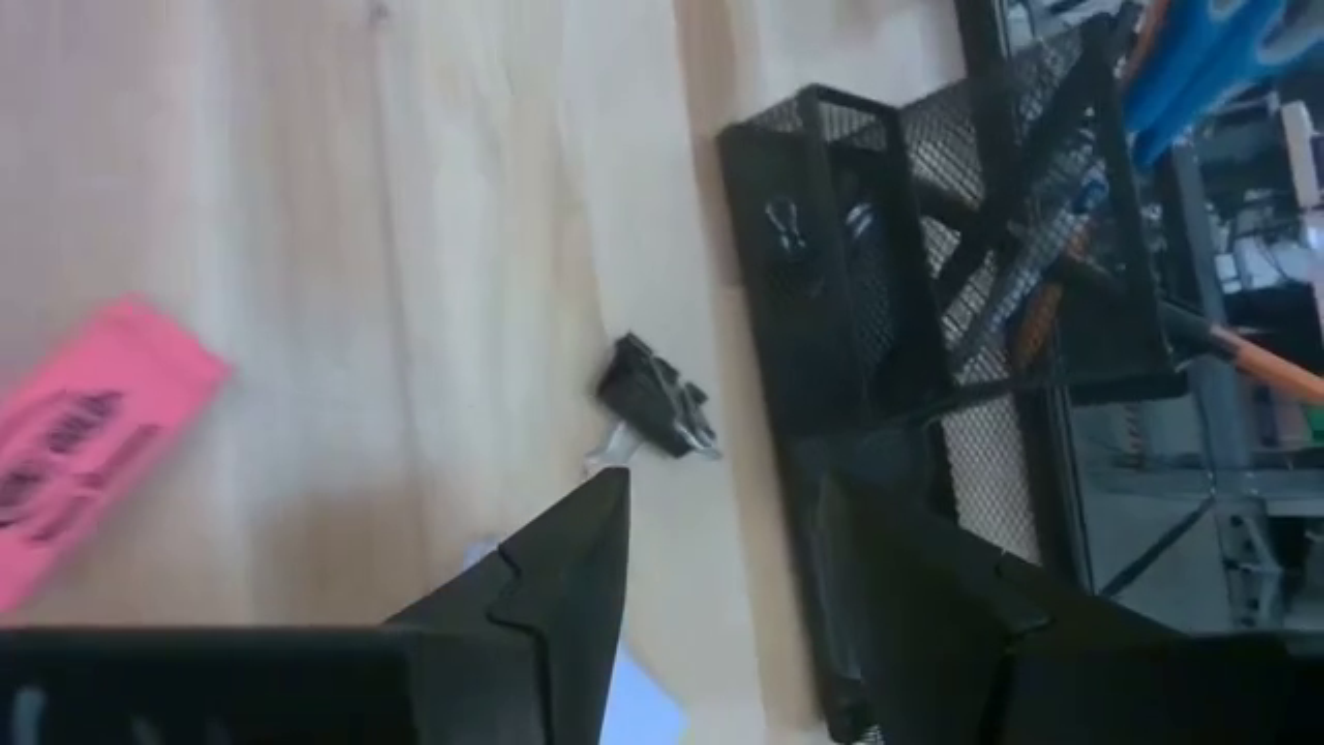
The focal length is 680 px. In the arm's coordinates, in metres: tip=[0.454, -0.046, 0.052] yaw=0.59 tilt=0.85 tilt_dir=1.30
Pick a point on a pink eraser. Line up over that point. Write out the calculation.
Pink eraser: at (83, 445)
Where the gripper would land: (520, 484)
Offset right in the image: about -0.080 m
Offset up in the image: about 0.006 m
Image right, in the arm's axes = (cos(yaw), sin(yaw)) = (cos(0.59), sin(0.59)) = (0.831, 0.556)
Image up, in the arm's axes = (-sin(yaw), cos(yaw)) = (-0.556, 0.831)
Move = offset right * image right + offset up * image up = -0.080 * (0.831, 0.556) + 0.006 * (-0.556, 0.831) = (-0.070, -0.039) m
Target = tip + move = (0.454, -0.046) + (-0.070, -0.039) = (0.384, -0.085) m
Length of the move = sqrt((-0.070)^2 + (-0.039)^2) = 0.080 m
Lined up already (within 0.02 m)? 0.080 >= 0.02, so no
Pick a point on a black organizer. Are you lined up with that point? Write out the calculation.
Black organizer: at (931, 270)
Where the gripper would land: (520, 484)
Offset right in the image: about 0.134 m
Offset up in the image: about 0.073 m
Image right, in the arm's axes = (cos(yaw), sin(yaw)) = (cos(0.59), sin(0.59)) = (0.831, 0.556)
Image up, in the arm's axes = (-sin(yaw), cos(yaw)) = (-0.556, 0.831)
Move = offset right * image right + offset up * image up = 0.134 * (0.831, 0.556) + 0.073 * (-0.556, 0.831) = (0.071, 0.135) m
Target = tip + move = (0.454, -0.046) + (0.071, 0.135) = (0.525, 0.089) m
Length of the move = sqrt(0.071^2 + 0.135^2) = 0.153 m
Lined up (within 0.02 m)? 0.153 >= 0.02, so no
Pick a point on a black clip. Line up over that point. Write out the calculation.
Black clip: at (658, 398)
Where the gripper would land: (520, 484)
Offset right in the image: about 0.033 m
Offset up in the image: about 0.022 m
Image right, in the arm's axes = (cos(yaw), sin(yaw)) = (cos(0.59), sin(0.59)) = (0.831, 0.556)
Image up, in the arm's axes = (-sin(yaw), cos(yaw)) = (-0.556, 0.831)
Move = offset right * image right + offset up * image up = 0.033 * (0.831, 0.556) + 0.022 * (-0.556, 0.831) = (0.015, 0.037) m
Target = tip + move = (0.454, -0.046) + (0.015, 0.037) = (0.469, -0.009) m
Length of the move = sqrt(0.015^2 + 0.037^2) = 0.040 m
Lined up already (within 0.02 m)? 0.040 >= 0.02, so no
